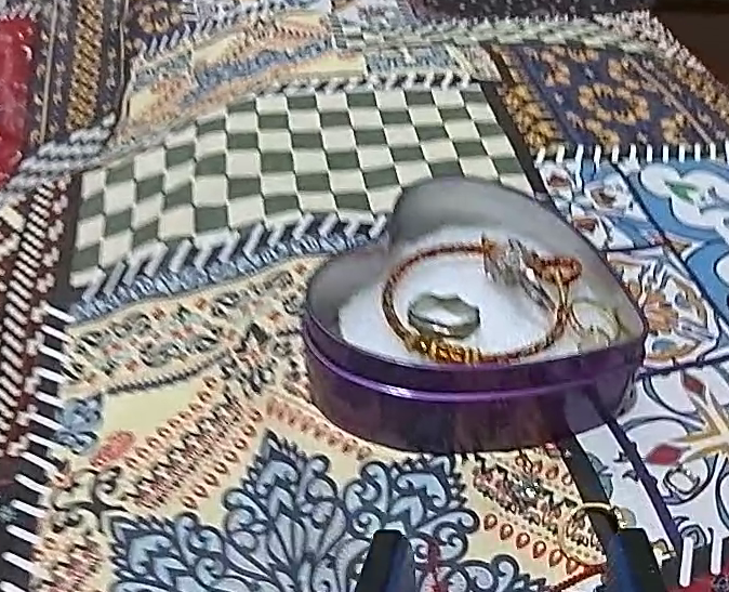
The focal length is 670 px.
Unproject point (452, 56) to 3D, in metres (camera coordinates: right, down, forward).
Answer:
(0.045, -0.138, 0.364)

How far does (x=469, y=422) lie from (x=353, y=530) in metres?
0.044

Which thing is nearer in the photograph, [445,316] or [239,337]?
[445,316]

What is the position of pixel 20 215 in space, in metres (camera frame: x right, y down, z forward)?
(-0.167, -0.042, 0.288)

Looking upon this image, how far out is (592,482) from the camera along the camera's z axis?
0.177 metres

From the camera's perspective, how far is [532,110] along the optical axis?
1.087ft

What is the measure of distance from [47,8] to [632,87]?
51.3 cm

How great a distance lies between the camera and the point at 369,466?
0.605 feet

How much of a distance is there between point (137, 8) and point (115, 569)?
0.520 meters

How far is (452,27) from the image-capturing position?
0.531 meters

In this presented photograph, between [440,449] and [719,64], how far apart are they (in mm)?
1896

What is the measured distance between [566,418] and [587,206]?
127 mm

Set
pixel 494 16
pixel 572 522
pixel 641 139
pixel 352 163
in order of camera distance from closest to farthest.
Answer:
pixel 572 522
pixel 352 163
pixel 641 139
pixel 494 16

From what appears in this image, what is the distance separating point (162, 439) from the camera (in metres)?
0.205

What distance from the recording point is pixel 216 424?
210mm

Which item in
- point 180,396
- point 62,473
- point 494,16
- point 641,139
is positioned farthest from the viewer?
point 494,16

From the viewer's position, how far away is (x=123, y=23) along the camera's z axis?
0.539m

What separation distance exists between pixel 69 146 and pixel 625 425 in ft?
1.440

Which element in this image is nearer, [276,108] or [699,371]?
[699,371]

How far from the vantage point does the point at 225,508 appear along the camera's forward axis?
0.622ft

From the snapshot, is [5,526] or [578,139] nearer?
[5,526]

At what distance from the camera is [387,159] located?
29.9 cm

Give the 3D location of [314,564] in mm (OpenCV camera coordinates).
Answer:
(-16, 72, 171)
